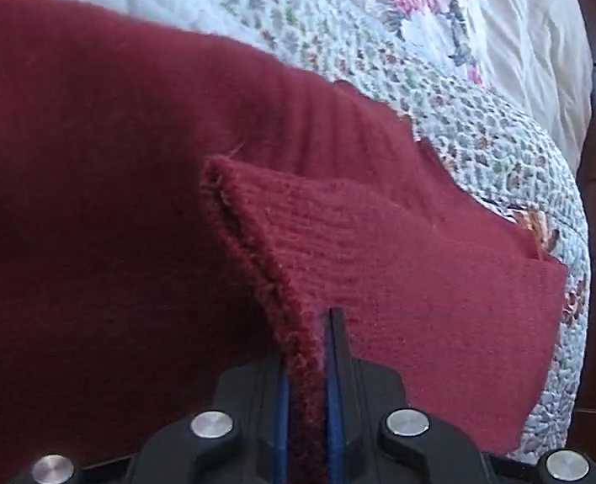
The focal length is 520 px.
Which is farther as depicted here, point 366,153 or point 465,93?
point 465,93

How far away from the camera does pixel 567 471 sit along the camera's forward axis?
0.215ft

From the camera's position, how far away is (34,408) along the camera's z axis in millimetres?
120

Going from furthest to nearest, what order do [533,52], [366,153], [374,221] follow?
[533,52]
[366,153]
[374,221]

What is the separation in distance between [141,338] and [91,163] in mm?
51

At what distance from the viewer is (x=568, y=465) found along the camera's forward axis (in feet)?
0.219

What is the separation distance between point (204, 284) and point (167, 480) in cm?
8.2

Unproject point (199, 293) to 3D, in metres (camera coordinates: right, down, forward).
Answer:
(-0.028, 0.015, 0.147)

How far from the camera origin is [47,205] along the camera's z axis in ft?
0.390

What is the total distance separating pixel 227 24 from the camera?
0.234 meters

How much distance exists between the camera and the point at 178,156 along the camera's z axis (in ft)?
0.456

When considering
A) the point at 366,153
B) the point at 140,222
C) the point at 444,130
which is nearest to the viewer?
the point at 140,222

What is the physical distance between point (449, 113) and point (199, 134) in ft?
1.281

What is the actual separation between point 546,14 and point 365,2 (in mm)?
604

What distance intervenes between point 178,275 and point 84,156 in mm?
43

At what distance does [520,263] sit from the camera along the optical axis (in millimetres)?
383

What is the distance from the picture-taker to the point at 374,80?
43.6cm

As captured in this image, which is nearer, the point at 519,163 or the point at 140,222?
the point at 140,222

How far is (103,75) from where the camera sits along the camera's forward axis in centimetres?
12.6

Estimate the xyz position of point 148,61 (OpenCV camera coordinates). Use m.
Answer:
(-0.042, -0.050, 0.134)

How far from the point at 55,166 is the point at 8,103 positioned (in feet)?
0.066

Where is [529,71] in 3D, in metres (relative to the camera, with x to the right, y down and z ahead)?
(0.462, -0.332, 0.913)

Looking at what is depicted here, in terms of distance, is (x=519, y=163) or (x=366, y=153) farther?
(x=519, y=163)
